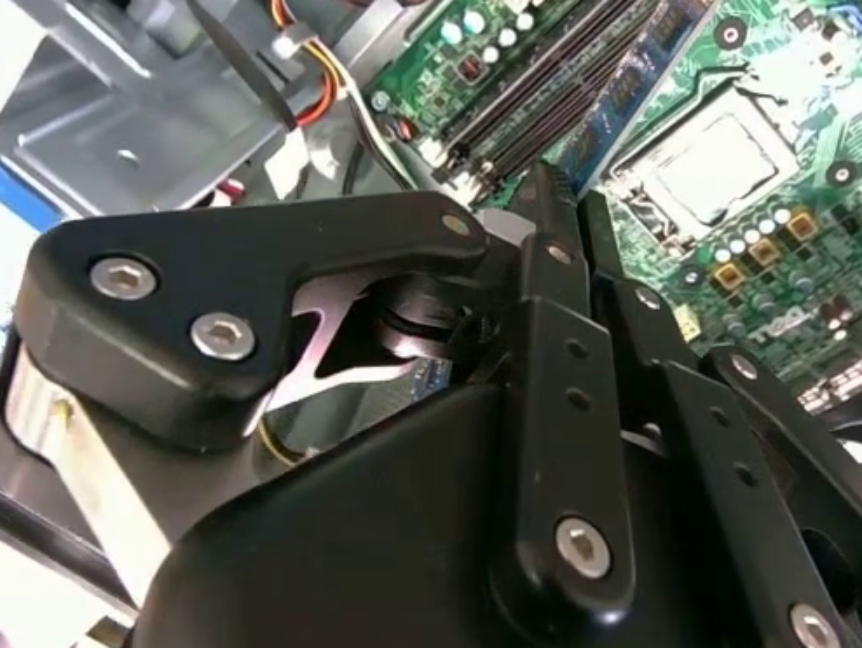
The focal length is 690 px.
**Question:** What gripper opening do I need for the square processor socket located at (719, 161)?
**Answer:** Approximately 5.6 cm.

